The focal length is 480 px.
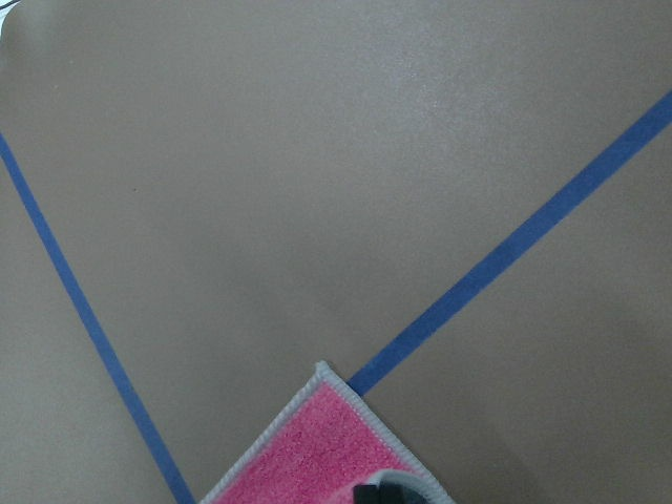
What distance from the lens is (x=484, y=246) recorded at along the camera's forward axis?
22.4 cm

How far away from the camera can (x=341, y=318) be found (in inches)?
9.58

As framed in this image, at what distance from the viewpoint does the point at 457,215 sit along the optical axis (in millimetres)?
231

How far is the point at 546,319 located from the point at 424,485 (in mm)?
89

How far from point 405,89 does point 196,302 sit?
166mm

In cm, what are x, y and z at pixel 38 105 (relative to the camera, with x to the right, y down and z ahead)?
(-22.9, -11.1, 37.1)

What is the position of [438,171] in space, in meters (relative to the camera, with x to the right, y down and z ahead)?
(0.050, -0.039, 0.239)

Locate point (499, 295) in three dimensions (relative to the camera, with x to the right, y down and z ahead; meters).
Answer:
(0.073, 0.020, 0.217)

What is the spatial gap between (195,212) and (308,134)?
0.083 m

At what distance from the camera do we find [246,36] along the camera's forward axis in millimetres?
304

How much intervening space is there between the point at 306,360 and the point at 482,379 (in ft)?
0.283

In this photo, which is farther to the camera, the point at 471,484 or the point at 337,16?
the point at 337,16

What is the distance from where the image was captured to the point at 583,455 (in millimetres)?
194

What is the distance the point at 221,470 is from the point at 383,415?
0.094m

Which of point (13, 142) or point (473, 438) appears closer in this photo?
point (473, 438)

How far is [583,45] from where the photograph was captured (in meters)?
0.225

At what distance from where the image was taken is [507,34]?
24.0 centimetres

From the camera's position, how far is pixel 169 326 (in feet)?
0.929

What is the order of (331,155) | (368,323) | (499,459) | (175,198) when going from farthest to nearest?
(175,198)
(331,155)
(368,323)
(499,459)

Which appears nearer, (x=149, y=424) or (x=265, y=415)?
(x=265, y=415)

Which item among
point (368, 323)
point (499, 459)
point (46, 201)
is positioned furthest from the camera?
point (46, 201)

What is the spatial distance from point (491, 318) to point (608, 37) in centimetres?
14.0

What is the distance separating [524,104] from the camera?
0.230 metres
